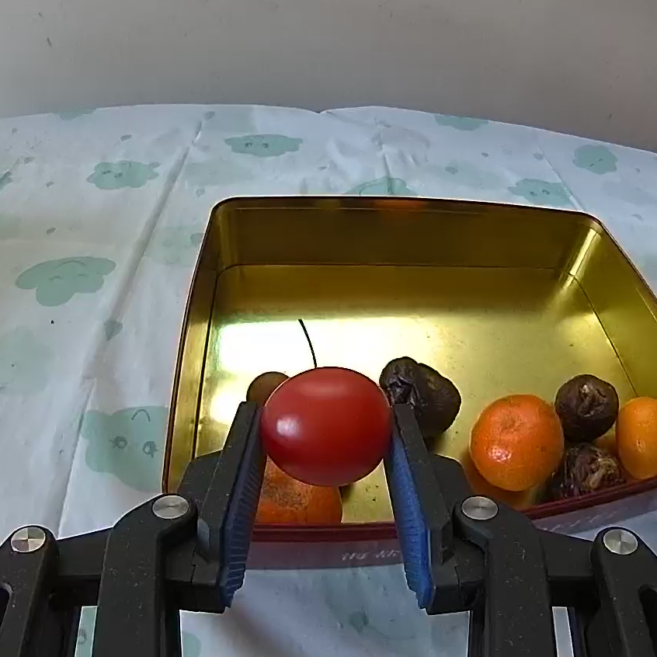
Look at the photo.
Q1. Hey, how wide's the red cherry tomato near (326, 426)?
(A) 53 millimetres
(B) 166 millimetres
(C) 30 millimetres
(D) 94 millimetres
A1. C

